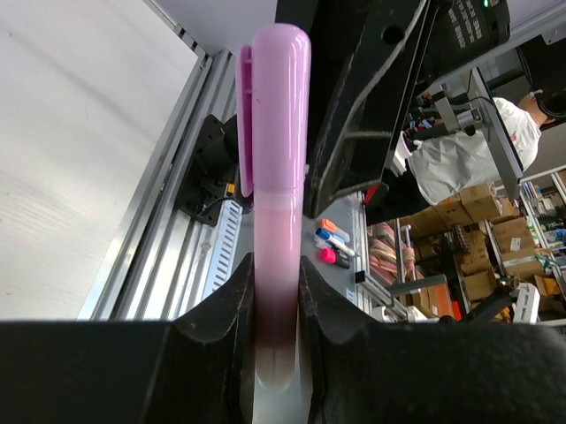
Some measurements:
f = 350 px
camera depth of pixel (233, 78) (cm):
69.0
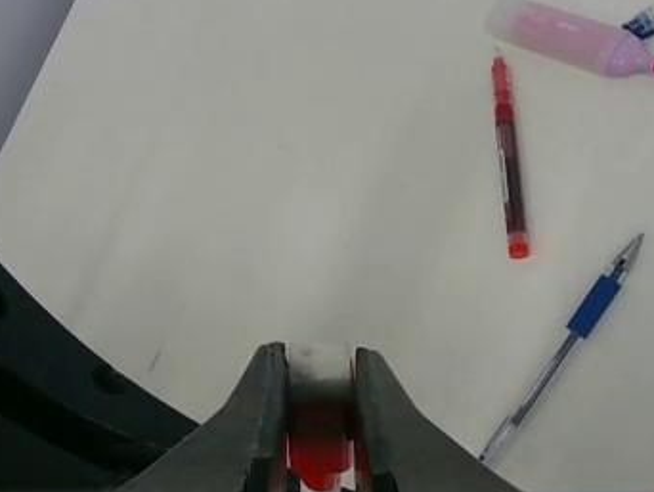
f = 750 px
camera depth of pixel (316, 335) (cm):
41.5
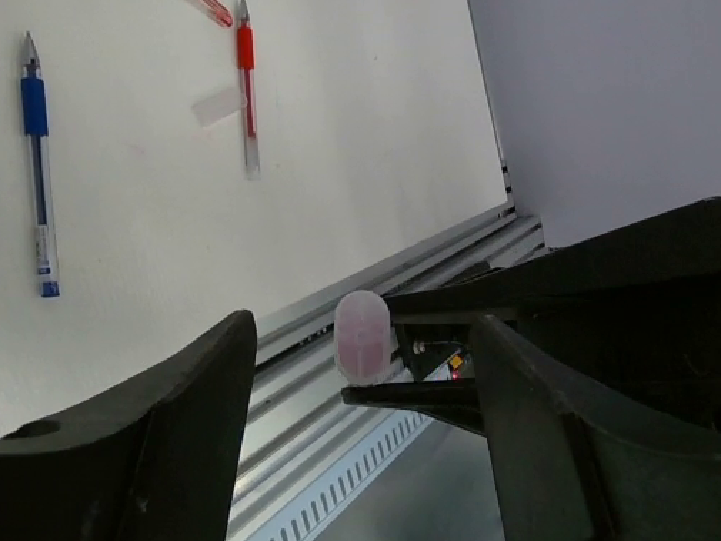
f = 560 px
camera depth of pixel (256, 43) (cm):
41.5
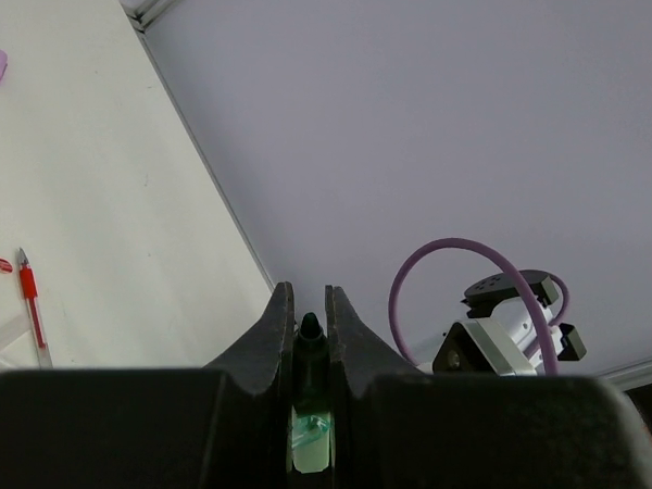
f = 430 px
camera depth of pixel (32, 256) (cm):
42.6
